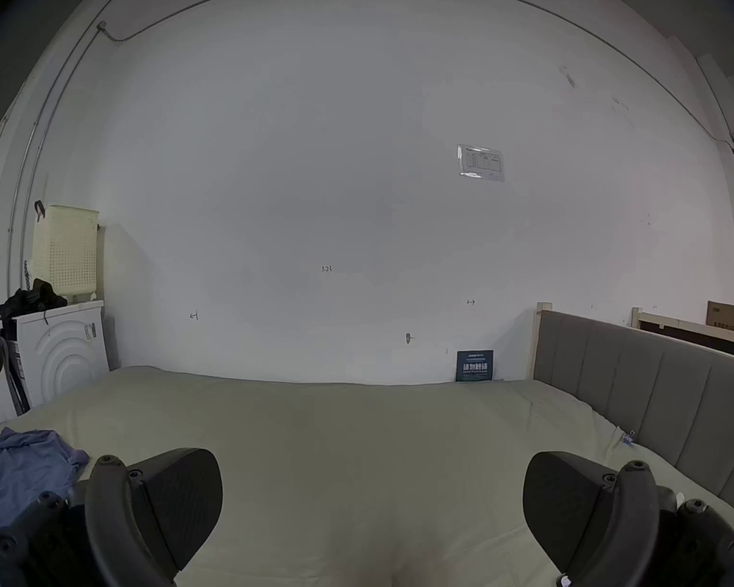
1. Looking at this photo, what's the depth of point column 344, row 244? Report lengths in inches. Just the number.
43.9
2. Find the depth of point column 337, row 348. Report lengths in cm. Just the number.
113.3
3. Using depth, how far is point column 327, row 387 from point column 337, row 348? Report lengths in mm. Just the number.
178
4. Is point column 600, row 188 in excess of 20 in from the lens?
Yes.
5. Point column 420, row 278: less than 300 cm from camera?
Yes.
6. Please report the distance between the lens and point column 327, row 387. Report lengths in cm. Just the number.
102.8
